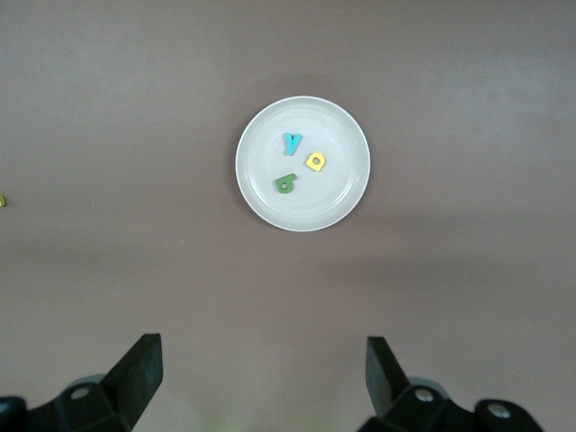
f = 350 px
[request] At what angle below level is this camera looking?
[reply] 77 degrees
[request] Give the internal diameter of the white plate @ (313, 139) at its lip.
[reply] 18.8 centimetres
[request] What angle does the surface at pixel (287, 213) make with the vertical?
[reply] 69 degrees
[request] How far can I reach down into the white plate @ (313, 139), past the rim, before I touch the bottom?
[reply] 1.8 centimetres
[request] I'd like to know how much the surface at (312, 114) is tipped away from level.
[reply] 19 degrees
